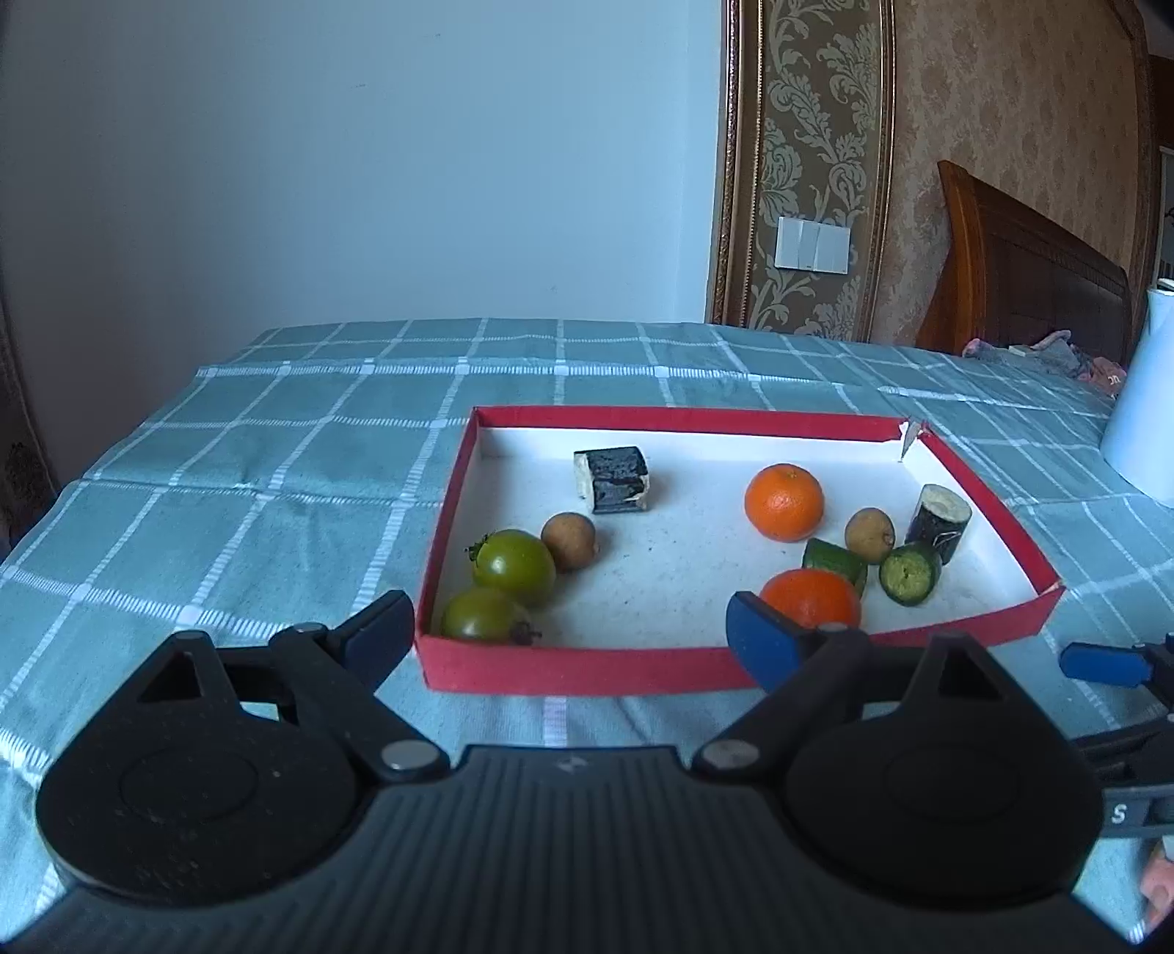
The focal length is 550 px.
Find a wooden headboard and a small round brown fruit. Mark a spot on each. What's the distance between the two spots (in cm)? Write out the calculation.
Wooden headboard: at (1017, 279), depth ≈ 98.3 cm
Small round brown fruit: at (569, 534), depth ≈ 25.0 cm
Offset across the image ≈ 124.8 cm
Depth offset = 98.3 - 25.0 = 73.3 cm
Distance = √(offset across the image² + depth offset²) = √(124.8² + 73.3²) = 144.7 cm
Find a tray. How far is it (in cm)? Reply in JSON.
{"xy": [633, 624], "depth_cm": 22.9}
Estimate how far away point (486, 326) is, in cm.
60.5
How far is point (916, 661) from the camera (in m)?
0.081
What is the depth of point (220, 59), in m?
0.514
